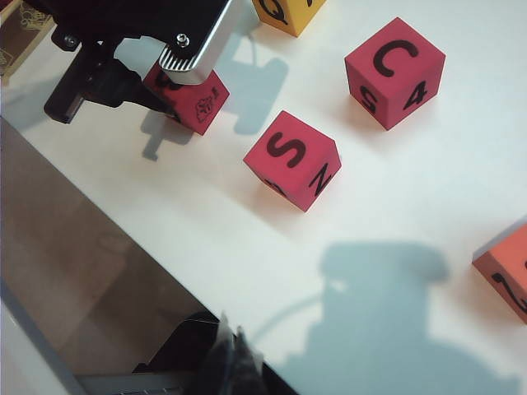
To line up the gripper with the block at <394, 70>, which way, right or left, should the block at <394, 70> be moved in the camera's view? left
If someone pokes the right side of the cube at <502, 265> from the camera's perspective, does it slide farther or closer with respect to the block at <394, 70>? closer
After the wrist spins the camera 180 degrees about its viewing axis, where does the cube at <502, 265> appear, right or left? left
If your eyes travel down the frame, which of the block at <394, 70> or the cube at <502, 265> is the final one they meet? the cube
